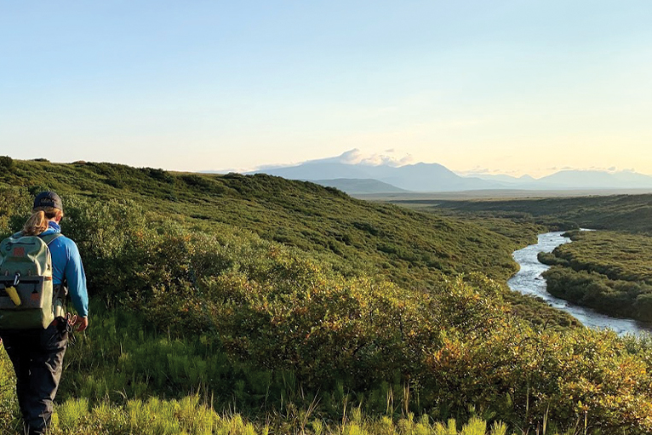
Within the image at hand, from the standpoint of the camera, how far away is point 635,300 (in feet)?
110

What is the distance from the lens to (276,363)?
7629 mm

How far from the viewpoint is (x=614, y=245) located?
62095 millimetres

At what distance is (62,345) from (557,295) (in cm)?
3886

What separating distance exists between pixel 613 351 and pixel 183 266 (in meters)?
8.80

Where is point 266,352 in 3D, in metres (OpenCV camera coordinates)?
(-0.98, 2.21, 7.66)

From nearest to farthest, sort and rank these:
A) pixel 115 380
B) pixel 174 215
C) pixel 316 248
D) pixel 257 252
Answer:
1. pixel 115 380
2. pixel 257 252
3. pixel 174 215
4. pixel 316 248

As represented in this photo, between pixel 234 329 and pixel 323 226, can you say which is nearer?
pixel 234 329

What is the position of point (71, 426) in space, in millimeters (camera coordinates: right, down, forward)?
(-2513, 2061, 4319)

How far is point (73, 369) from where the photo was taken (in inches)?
261

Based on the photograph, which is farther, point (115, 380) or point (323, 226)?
point (323, 226)

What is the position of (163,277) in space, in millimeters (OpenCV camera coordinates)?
(-3803, 1416, 10770)

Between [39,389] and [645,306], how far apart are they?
36431 millimetres

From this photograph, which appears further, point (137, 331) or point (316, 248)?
point (316, 248)

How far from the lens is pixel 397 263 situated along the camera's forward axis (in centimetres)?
3707

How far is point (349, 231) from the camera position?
42996mm

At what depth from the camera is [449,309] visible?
9166mm

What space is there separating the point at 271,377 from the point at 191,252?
5568 mm

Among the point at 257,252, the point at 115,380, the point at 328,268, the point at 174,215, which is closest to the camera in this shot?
the point at 115,380

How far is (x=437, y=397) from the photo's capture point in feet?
23.3

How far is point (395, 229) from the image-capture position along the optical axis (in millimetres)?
49015

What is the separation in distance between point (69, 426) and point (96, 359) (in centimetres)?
307

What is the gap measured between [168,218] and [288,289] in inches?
497
